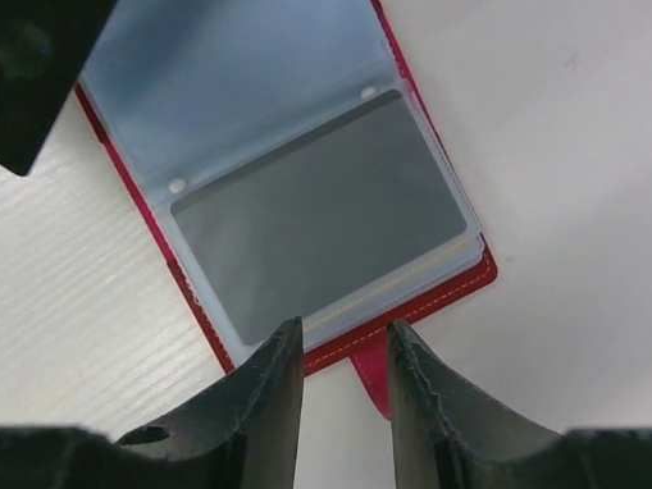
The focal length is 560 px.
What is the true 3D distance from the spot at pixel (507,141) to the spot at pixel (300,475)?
0.143 metres
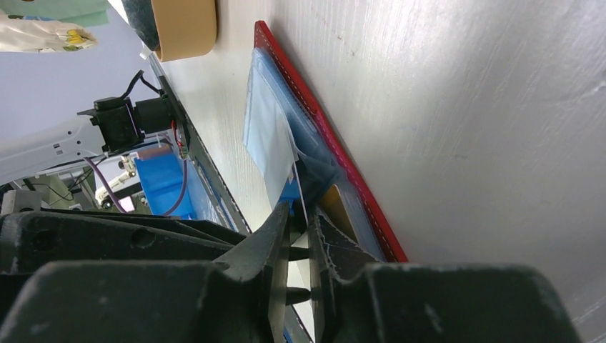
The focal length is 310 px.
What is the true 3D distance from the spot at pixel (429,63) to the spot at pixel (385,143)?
0.031 metres
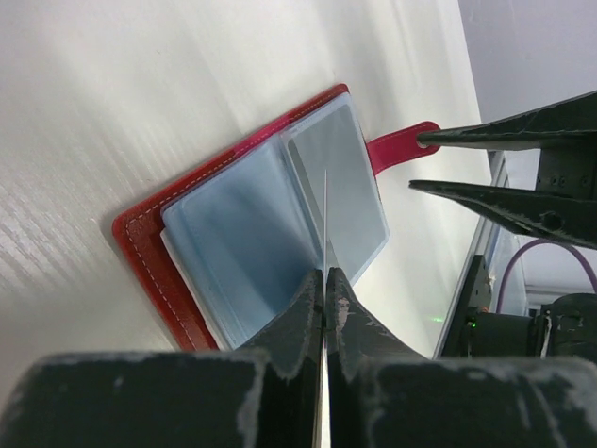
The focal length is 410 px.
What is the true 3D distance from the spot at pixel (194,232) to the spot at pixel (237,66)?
0.074 metres
